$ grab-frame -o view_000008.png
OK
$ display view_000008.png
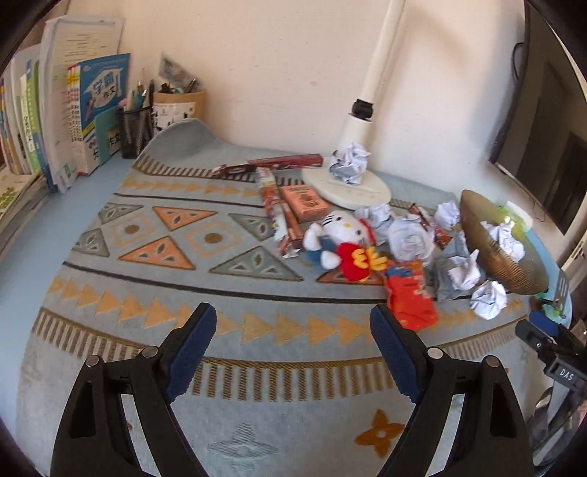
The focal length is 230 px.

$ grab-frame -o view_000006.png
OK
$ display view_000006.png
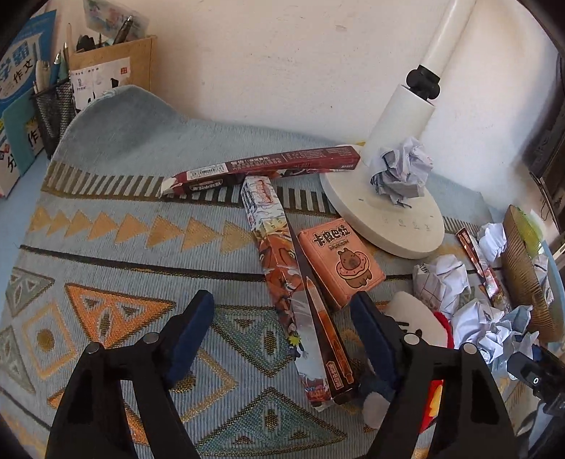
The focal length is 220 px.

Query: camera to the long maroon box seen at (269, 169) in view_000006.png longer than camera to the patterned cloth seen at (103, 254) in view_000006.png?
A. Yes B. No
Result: A. Yes
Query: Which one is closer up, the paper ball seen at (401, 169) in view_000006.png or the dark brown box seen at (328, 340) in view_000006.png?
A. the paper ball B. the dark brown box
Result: B. the dark brown box
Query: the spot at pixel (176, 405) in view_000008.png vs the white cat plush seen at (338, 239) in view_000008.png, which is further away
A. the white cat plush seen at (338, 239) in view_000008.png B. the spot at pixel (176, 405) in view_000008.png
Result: A. the white cat plush seen at (338, 239) in view_000008.png
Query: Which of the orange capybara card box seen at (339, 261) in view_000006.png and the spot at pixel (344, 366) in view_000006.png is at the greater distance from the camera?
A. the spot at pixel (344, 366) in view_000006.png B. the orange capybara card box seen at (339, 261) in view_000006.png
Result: B. the orange capybara card box seen at (339, 261) in view_000006.png
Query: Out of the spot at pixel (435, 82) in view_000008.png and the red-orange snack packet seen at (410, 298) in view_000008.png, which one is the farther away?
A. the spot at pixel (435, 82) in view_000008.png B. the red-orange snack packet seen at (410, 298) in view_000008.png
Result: A. the spot at pixel (435, 82) in view_000008.png
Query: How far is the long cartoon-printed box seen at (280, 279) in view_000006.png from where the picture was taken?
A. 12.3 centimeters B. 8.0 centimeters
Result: A. 12.3 centimeters
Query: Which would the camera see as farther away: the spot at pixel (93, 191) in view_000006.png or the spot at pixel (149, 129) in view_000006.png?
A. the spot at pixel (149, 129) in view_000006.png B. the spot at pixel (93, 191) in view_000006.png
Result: A. the spot at pixel (149, 129) in view_000006.png
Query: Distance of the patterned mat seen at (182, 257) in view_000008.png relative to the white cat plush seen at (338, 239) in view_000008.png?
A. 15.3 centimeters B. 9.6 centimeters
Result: A. 15.3 centimeters
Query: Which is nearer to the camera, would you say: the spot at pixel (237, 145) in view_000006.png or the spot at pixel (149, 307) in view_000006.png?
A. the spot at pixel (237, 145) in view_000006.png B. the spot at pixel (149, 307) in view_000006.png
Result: B. the spot at pixel (149, 307) in view_000006.png
